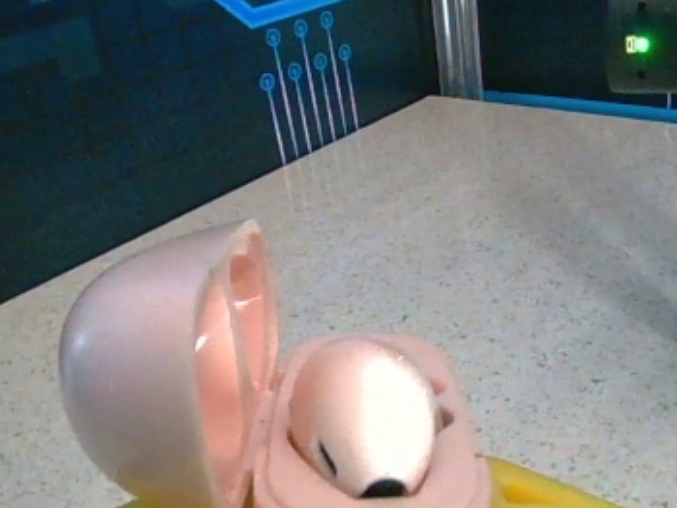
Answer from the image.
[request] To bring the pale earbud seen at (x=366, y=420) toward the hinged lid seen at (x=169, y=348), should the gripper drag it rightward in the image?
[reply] no
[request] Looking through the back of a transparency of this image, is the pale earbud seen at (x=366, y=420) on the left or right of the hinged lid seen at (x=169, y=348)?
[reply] left
